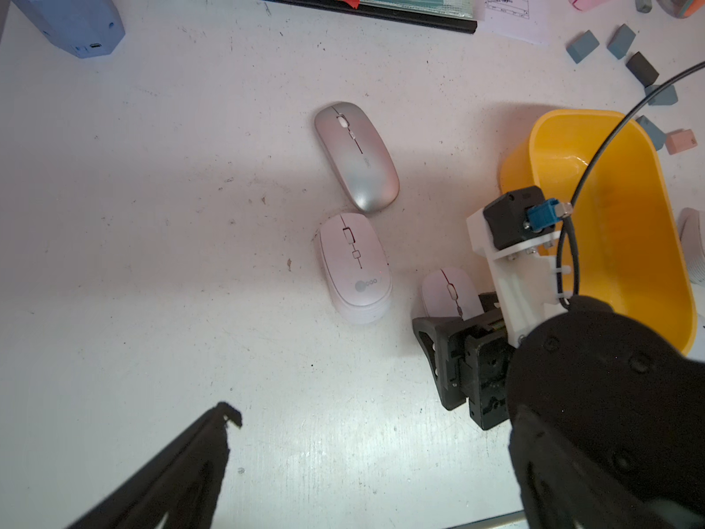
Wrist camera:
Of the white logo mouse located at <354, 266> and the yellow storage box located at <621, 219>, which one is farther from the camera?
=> the yellow storage box
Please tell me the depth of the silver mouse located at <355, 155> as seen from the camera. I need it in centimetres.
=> about 29.6 cm
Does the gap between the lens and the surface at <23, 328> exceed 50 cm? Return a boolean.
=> false
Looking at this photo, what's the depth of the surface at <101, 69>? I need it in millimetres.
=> about 280 mm
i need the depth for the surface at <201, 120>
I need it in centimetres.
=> about 28.9 cm
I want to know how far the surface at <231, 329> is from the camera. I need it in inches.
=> about 10.5 in
